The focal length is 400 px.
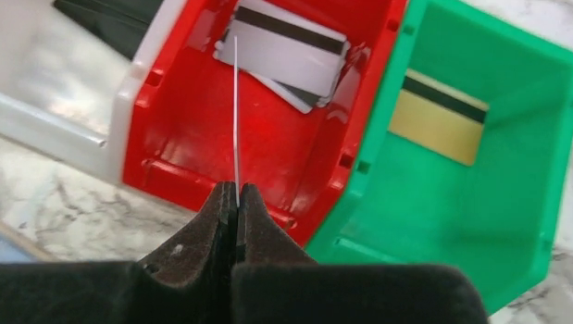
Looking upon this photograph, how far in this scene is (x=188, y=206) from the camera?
249 mm

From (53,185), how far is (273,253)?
238mm

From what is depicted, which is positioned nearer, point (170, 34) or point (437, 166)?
point (170, 34)

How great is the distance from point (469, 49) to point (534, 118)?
0.199 feet

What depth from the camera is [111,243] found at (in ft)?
0.867

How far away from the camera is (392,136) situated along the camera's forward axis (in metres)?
0.307

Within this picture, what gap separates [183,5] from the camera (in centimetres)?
21.8

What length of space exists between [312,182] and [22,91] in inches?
8.32

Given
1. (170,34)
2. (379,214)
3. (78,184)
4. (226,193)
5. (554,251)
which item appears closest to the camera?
(226,193)

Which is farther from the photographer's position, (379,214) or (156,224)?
(379,214)

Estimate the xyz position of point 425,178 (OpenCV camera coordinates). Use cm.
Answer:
(10.2, 1.2, 30.6)

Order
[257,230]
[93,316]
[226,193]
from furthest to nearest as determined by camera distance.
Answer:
[226,193] > [257,230] > [93,316]

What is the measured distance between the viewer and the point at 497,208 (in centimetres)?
27.2

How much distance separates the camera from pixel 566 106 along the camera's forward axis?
0.826 feet

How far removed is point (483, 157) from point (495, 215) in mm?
52

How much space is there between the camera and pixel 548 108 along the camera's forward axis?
0.262 m

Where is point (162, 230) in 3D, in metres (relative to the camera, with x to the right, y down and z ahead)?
(-0.085, 0.047, 0.272)

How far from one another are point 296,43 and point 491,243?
0.188 meters

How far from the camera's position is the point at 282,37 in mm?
297

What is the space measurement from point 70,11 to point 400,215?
0.925ft

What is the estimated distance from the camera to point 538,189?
0.245 metres

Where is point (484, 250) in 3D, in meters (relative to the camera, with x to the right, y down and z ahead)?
(0.124, 0.055, 0.266)

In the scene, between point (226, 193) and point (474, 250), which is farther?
point (474, 250)
